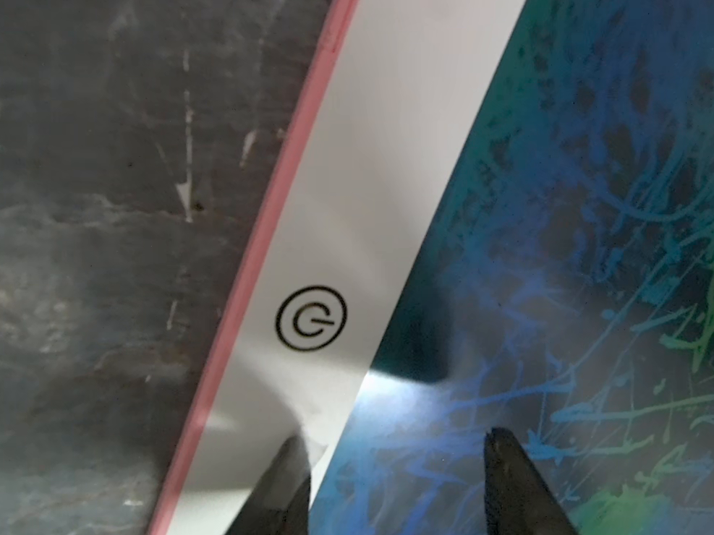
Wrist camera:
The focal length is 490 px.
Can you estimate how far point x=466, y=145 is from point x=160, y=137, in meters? Roughly 0.051 m.
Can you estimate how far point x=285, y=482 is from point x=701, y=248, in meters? Roughly 0.108 m.
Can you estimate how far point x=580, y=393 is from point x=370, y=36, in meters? Roughly 0.098 m.
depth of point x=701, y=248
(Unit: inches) It's roughly 4.5 in from the lens.
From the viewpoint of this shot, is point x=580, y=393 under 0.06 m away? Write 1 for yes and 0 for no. 0
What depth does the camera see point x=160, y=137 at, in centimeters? 7.3 cm.
